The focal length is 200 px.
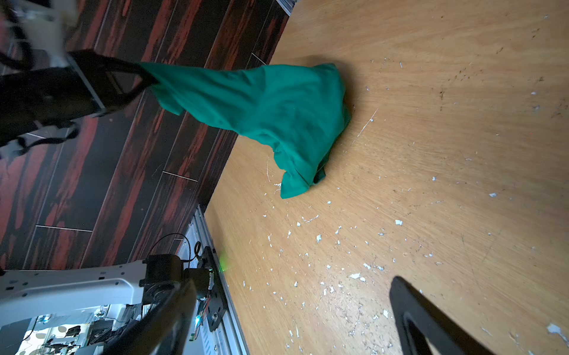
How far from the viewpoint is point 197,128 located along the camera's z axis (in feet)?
2.099

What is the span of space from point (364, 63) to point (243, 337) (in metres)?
0.494

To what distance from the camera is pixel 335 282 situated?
0.259 metres

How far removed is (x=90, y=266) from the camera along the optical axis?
0.646 m

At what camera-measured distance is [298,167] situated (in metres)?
0.289

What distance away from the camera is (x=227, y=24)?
0.573 m

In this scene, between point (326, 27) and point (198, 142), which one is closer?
point (326, 27)

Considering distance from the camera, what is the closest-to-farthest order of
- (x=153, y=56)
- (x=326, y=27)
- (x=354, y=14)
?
(x=354, y=14) → (x=326, y=27) → (x=153, y=56)

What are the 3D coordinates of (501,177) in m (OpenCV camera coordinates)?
(0.185, 0.002, 0.172)

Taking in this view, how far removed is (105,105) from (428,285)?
407mm

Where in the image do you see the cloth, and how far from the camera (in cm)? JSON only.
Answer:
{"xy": [270, 107], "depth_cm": 32.3}

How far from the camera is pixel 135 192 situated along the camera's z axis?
0.627 m

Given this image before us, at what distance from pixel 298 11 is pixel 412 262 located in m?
0.636

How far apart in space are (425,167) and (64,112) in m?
0.420

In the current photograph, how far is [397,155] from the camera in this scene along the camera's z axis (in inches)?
9.60

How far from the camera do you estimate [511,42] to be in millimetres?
192

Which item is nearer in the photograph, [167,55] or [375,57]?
[375,57]

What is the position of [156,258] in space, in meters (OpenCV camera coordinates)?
(-0.285, 0.172, 0.434)
